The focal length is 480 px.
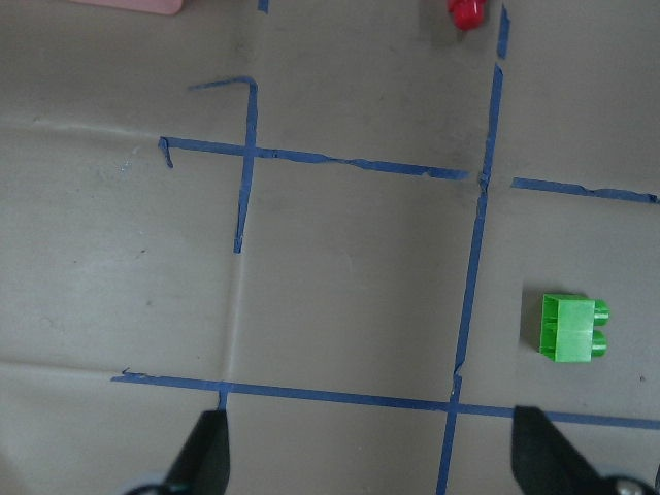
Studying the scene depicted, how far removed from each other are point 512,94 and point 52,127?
0.454 metres

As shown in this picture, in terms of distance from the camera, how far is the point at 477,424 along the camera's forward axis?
504 mm

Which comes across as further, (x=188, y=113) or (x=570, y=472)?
(x=188, y=113)

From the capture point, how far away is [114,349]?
1.585ft

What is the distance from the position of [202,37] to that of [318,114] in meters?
0.134

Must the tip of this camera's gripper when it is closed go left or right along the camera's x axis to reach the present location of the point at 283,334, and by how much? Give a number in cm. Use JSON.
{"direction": "left", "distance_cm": 6.2}

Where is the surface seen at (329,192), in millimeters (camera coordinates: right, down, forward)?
(-3, -55, 480)

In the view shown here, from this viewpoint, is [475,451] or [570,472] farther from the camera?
[475,451]

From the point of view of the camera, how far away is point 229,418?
0.493 meters

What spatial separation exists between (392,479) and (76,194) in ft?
1.421

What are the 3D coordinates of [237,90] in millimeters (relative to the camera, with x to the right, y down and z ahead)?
(-92, -154, 470)

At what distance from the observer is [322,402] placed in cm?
49.6

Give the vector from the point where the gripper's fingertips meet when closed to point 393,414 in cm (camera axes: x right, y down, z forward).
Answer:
(5.2, 11.6, 33.9)

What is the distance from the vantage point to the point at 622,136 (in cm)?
48.8

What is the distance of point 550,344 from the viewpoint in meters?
0.493

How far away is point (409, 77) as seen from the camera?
0.475 m

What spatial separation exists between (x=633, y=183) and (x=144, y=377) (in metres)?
0.538

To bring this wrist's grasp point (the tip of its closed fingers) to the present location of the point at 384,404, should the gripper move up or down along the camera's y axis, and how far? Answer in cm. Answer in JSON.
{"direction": "down", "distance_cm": 10.6}

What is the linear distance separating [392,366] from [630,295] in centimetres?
26.0

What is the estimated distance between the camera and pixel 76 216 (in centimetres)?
47.2

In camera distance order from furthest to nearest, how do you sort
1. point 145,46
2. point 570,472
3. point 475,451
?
point 475,451 → point 145,46 → point 570,472

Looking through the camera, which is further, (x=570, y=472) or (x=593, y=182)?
(x=593, y=182)

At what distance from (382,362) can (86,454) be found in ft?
1.043

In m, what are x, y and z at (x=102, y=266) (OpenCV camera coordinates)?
(-0.228, 0.019, 0.477)

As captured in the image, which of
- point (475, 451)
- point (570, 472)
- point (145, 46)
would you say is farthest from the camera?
point (475, 451)

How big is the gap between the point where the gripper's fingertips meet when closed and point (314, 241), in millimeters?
331

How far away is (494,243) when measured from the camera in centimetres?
49.0
